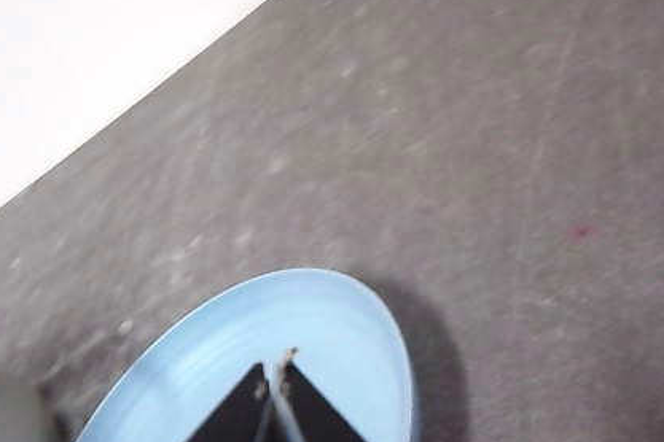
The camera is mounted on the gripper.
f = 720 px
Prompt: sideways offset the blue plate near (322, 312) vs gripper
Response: Right 2.2 cm

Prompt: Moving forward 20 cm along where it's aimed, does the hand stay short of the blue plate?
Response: Nope

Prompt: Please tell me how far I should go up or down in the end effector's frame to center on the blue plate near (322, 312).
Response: Down 7.4 cm

